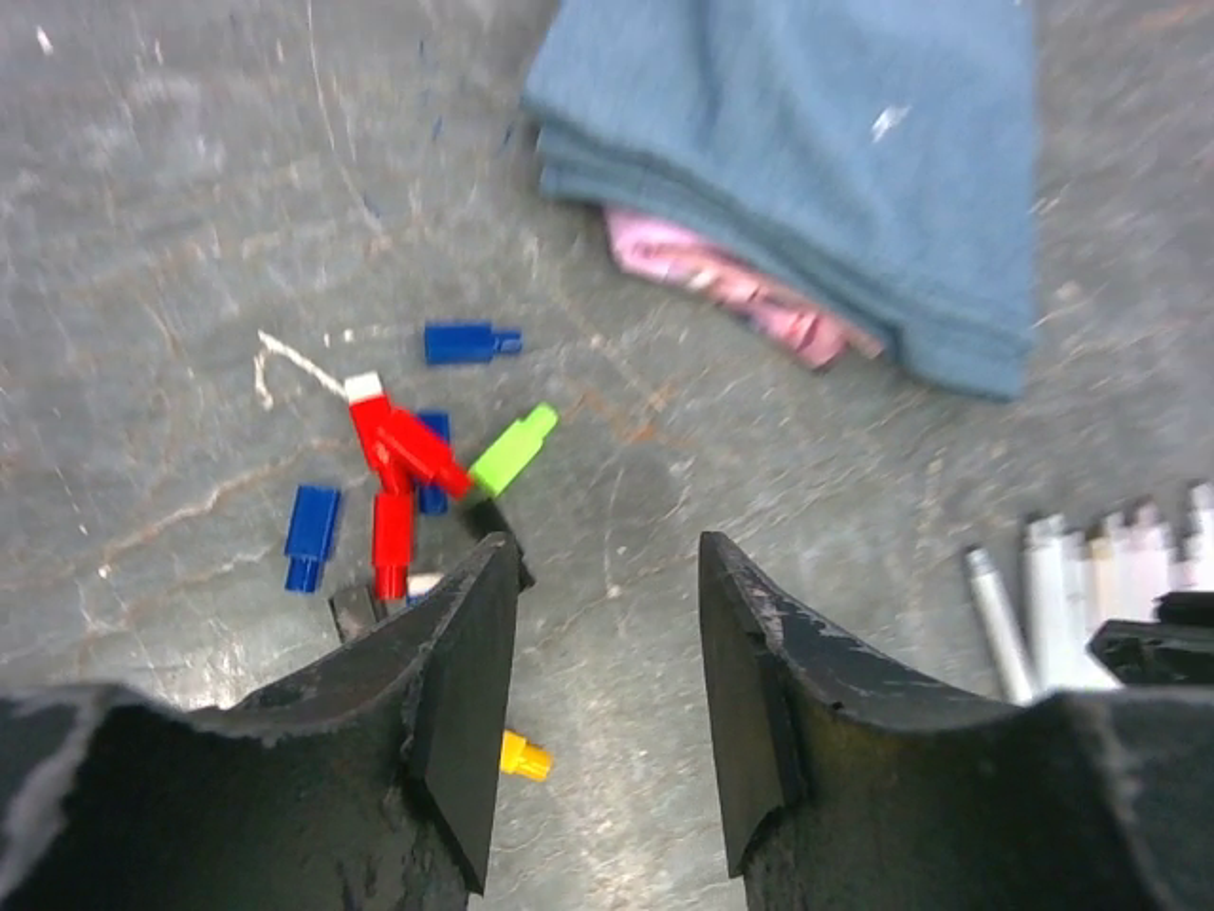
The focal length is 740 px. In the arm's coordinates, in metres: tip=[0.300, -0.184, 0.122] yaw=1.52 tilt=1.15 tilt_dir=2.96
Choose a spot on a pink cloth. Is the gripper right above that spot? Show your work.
Pink cloth: pixel (651, 247)
Going straight down, the gripper lands at: (516, 589)
Offset right in the image ≈ 0.045 m
Offset up in the image ≈ 0.127 m
Image right, in the arm's axes = (cos(yaw), sin(yaw)) = (cos(1.52), sin(1.52)) = (0.051, 0.999)
Image up, in the arm's axes = (-sin(yaw), cos(yaw)) = (-0.999, 0.051)
Move = offset right * image right + offset up * image up = 0.045 * (0.051, 0.999) + 0.127 * (-0.999, 0.051) = (-0.125, 0.051) m
Goal = tip + move = (0.300, -0.184) + (-0.125, 0.051) = (0.175, -0.133) m
Distance to move = sqrt((-0.125)^2 + 0.051^2) = 0.135 m
Lined up (within 0.02 m)? 0.135 >= 0.02, so no
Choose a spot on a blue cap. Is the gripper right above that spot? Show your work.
Blue cap: pixel (452, 342)
Going straight down, the gripper lands at: (516, 589)
Offset right in the image ≈ -0.026 m
Offset up in the image ≈ 0.082 m
Image right, in the arm's axes = (cos(yaw), sin(yaw)) = (cos(1.52), sin(1.52)) = (0.051, 0.999)
Image up, in the arm's axes = (-sin(yaw), cos(yaw)) = (-0.999, 0.051)
Move = offset right * image right + offset up * image up = -0.026 * (0.051, 0.999) + 0.082 * (-0.999, 0.051) = (-0.083, -0.022) m
Goal = tip + move = (0.300, -0.184) + (-0.083, -0.022) = (0.217, -0.206) m
Distance to move = sqrt((-0.083)^2 + (-0.022)^2) = 0.086 m
Lined up (within 0.02 m)? 0.086 >= 0.02, so no
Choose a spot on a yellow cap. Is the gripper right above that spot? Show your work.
Yellow cap: pixel (524, 760)
Going straight down, the gripper lands at: (516, 589)
Offset right in the image ≈ 0.003 m
Offset up in the image ≈ -0.054 m
Image right, in the arm's axes = (cos(yaw), sin(yaw)) = (cos(1.52), sin(1.52)) = (0.051, 0.999)
Image up, in the arm's axes = (-sin(yaw), cos(yaw)) = (-0.999, 0.051)
Move = offset right * image right + offset up * image up = 0.003 * (0.051, 0.999) + (-0.054) * (-0.999, 0.051) = (0.054, 0.000) m
Goal = tip + move = (0.300, -0.184) + (0.054, 0.000) = (0.354, -0.184) m
Distance to move = sqrt(0.054^2 + 0.000^2) = 0.054 m
Lined up (within 0.02 m)? 0.054 >= 0.02, so no
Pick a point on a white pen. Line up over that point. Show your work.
White pen: pixel (993, 602)
Going straight down, the gripper lands at: (516, 589)
Offset right in the image ≈ 0.200 m
Offset up in the image ≈ -0.003 m
Image right, in the arm's axes = (cos(yaw), sin(yaw)) = (cos(1.52), sin(1.52)) = (0.051, 0.999)
Image up, in the arm's axes = (-sin(yaw), cos(yaw)) = (-0.999, 0.051)
Move = offset right * image right + offset up * image up = 0.200 * (0.051, 0.999) + (-0.003) * (-0.999, 0.051) = (0.013, 0.200) m
Goal = tip + move = (0.300, -0.184) + (0.013, 0.200) = (0.313, 0.016) m
Distance to move = sqrt(0.013^2 + 0.200^2) = 0.200 m
Lined up before the move (within 0.02 m)? 0.200 >= 0.02, so no
